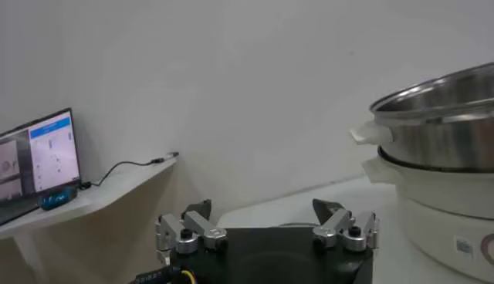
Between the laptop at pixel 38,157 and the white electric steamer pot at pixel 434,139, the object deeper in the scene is the laptop.
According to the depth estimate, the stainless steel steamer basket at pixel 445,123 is 25 cm from the camera.
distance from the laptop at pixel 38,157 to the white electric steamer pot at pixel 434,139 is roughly 100 cm
